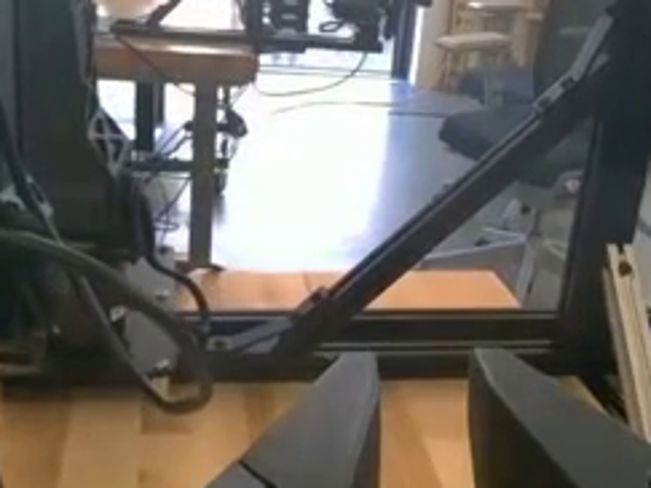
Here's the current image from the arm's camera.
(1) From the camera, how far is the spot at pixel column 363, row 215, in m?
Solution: 3.07 m
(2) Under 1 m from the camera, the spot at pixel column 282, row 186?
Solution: No
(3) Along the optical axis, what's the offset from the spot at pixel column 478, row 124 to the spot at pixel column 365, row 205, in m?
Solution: 0.54 m
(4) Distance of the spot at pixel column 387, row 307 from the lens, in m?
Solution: 0.69 m
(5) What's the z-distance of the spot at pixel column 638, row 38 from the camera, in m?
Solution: 0.56 m
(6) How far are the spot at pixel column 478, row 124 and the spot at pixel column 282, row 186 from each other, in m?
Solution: 0.91 m
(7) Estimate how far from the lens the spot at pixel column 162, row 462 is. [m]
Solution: 0.52 m
